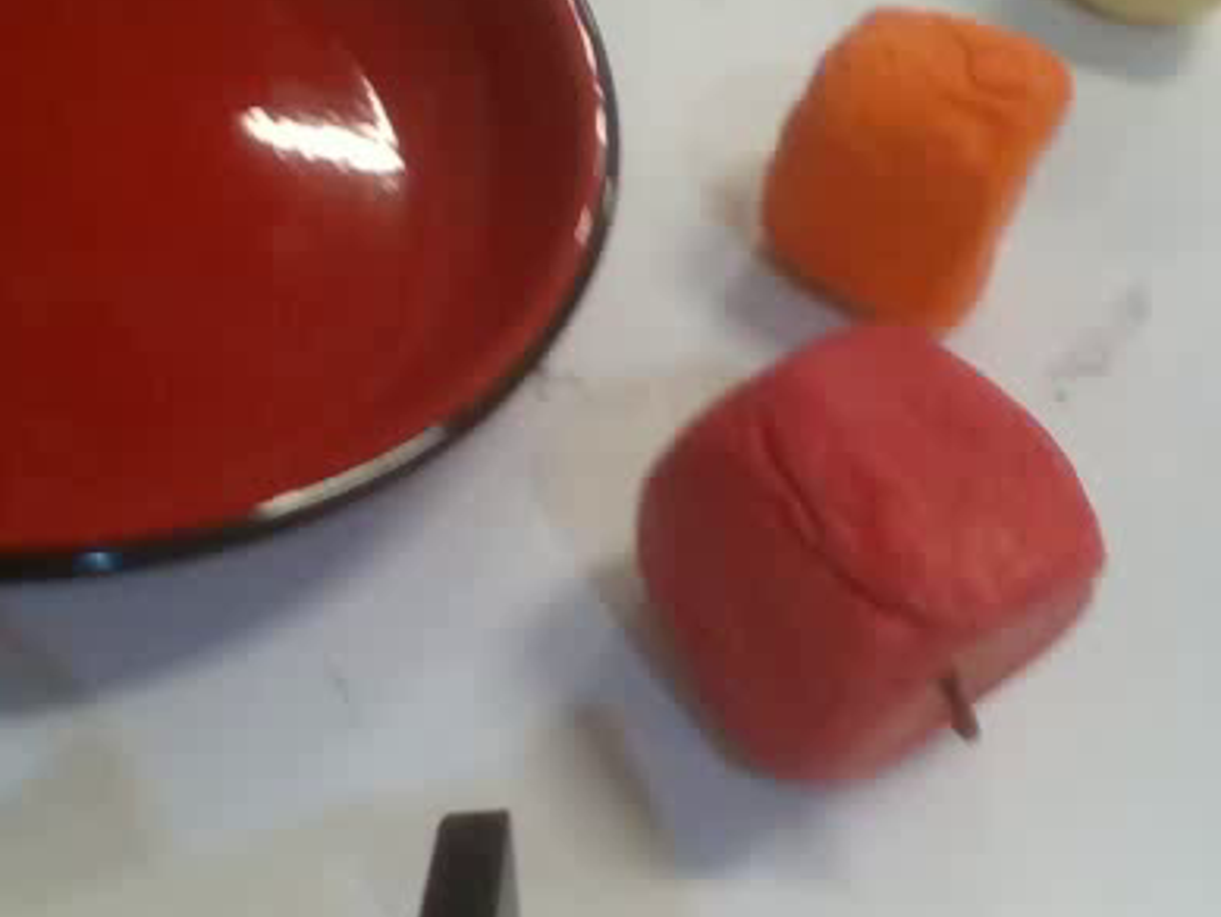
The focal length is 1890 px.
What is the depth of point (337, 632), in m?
0.325
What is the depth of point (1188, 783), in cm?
35.9
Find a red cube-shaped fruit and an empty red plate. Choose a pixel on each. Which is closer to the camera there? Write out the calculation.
Red cube-shaped fruit: at (874, 551), depth ≈ 29.5 cm
Empty red plate: at (45, 152), depth ≈ 36.7 cm
Depths: 29.5 < 36.7
Closer to the camera: red cube-shaped fruit
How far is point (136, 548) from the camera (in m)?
0.275
